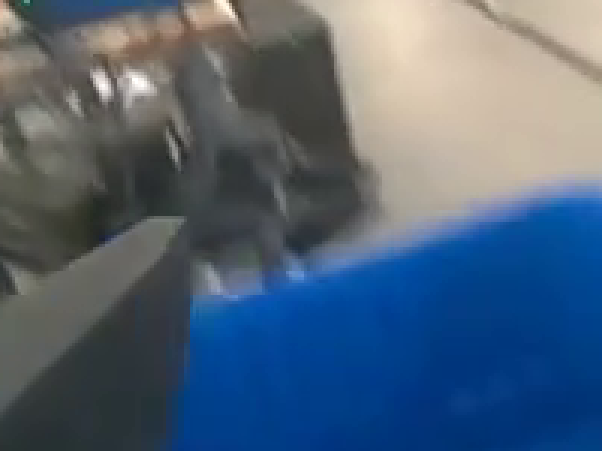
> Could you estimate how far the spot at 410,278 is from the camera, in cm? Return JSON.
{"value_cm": 70.6}
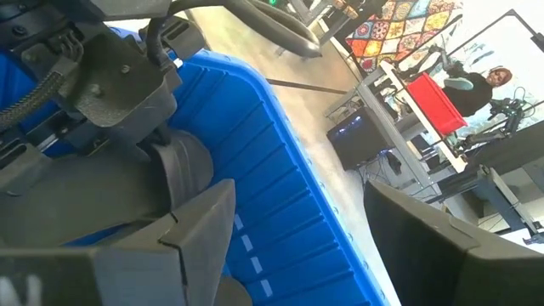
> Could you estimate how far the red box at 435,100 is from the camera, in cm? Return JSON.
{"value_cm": 245.6}
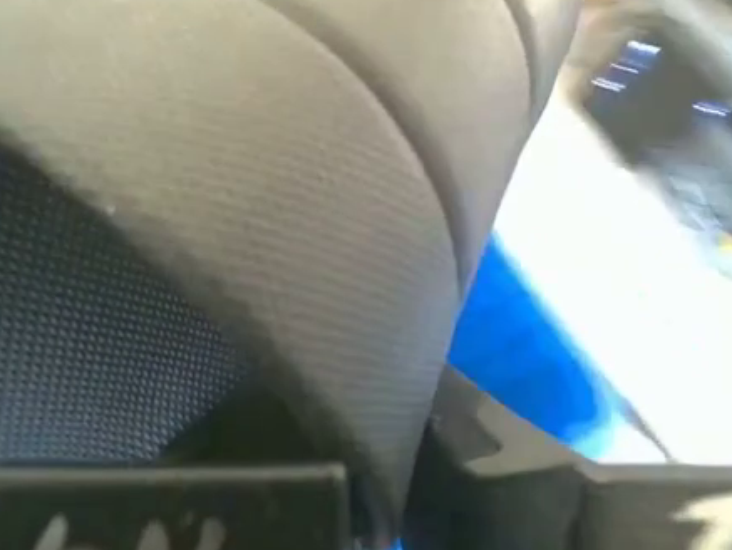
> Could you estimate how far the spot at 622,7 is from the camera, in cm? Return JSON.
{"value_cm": 277.6}
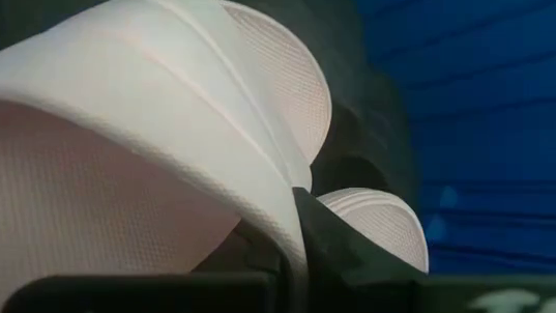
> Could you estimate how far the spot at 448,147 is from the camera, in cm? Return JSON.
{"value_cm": 25.1}
